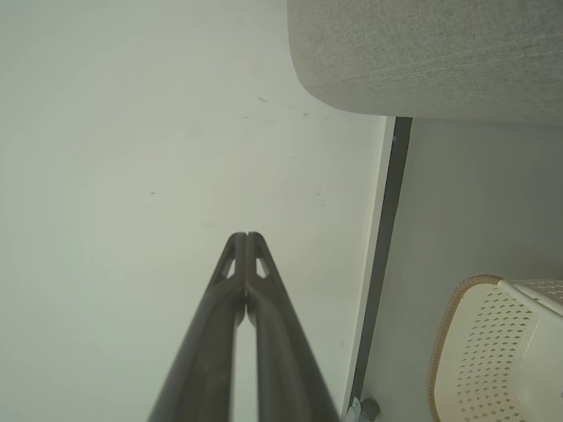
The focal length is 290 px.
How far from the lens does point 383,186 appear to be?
704 millimetres

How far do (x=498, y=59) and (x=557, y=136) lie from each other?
0.359 metres

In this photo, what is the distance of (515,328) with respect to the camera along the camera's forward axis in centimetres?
43.9

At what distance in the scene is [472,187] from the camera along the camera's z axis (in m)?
0.542

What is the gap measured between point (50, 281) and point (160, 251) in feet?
0.892

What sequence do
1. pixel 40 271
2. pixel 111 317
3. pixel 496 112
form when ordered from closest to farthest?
pixel 496 112 → pixel 40 271 → pixel 111 317

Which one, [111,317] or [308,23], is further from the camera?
[111,317]

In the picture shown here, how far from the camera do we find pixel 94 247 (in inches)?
24.39

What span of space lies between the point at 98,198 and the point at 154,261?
18.8 centimetres

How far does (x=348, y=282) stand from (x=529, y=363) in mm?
420

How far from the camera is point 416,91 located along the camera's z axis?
0.238 meters

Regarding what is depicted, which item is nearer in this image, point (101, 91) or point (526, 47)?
point (526, 47)

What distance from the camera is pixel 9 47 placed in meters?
0.459

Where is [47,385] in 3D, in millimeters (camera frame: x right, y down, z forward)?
(-679, 508, 725)

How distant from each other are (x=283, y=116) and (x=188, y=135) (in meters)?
0.198

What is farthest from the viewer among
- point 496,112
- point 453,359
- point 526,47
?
point 453,359

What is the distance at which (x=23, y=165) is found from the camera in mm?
526

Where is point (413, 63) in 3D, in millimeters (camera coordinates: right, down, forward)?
(90, -101, 209)

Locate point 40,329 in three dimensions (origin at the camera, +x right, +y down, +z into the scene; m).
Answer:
(-0.622, 0.305, 0.658)

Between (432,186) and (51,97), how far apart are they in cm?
77.2

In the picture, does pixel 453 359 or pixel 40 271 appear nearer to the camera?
pixel 453 359

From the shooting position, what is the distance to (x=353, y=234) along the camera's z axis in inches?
29.69

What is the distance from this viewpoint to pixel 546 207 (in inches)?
16.65
